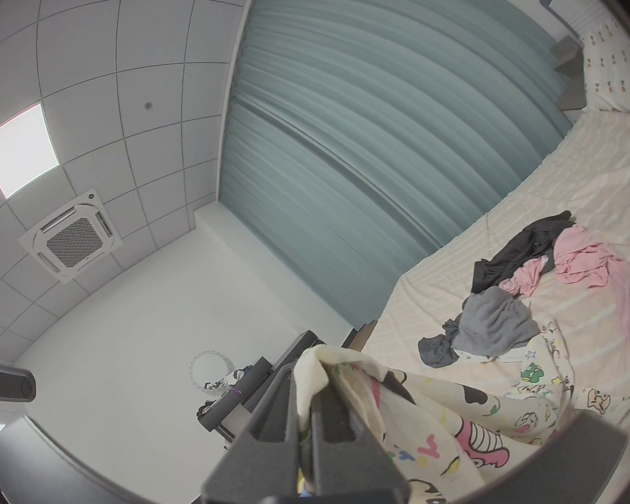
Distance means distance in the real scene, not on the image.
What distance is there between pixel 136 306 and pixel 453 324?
317.5 centimetres

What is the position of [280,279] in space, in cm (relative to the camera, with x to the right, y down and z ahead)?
(-46.6, 37.4, 264.4)

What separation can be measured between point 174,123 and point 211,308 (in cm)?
225.8

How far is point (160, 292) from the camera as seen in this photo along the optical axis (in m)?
2.232

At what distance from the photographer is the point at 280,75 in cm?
140.3

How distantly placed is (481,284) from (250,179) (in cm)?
242.5

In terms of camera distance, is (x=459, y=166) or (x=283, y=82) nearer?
(x=459, y=166)

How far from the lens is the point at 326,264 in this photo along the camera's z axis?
2344 millimetres

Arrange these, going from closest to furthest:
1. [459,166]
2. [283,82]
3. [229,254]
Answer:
[459,166] → [283,82] → [229,254]

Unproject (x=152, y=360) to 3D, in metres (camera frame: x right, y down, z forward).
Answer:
(-1.942, 1.303, 1.759)

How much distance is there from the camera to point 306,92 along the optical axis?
1393 millimetres

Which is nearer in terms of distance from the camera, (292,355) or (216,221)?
(292,355)

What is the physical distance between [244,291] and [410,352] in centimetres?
248.7

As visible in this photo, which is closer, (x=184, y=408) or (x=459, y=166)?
(x=459, y=166)

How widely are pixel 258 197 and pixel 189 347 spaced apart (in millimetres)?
2077

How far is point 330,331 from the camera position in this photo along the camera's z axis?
2.524m

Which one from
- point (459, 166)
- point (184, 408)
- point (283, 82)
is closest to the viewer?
point (459, 166)

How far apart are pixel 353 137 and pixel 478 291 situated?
1.361 metres

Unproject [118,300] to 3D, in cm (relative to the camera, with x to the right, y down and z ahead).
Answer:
(-262.3, 63.6, 190.8)

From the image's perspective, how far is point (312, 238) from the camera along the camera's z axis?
7.371 ft

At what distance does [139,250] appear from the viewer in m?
2.212

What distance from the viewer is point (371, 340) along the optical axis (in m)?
1.091

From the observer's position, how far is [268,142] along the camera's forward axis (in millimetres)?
1873
